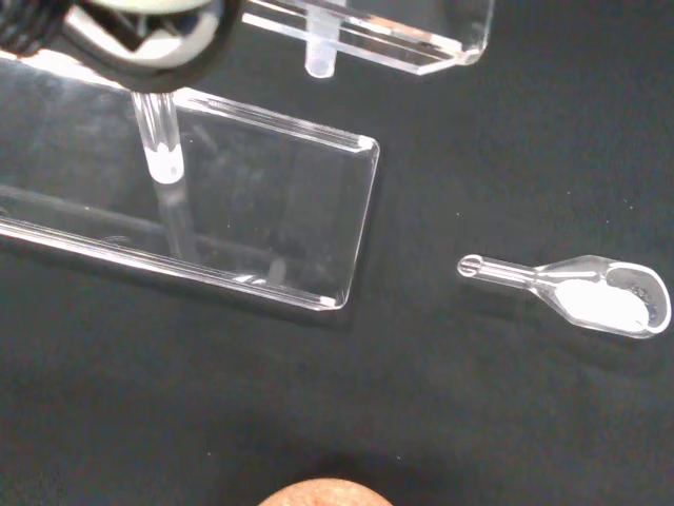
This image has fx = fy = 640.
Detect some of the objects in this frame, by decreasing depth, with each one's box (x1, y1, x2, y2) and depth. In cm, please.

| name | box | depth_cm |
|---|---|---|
| white powder | [555, 279, 649, 332] | 31.8 |
| clear acrylic rack | [0, 51, 379, 311] | 31.7 |
| clear glass weighing scoop | [458, 254, 671, 338] | 31.7 |

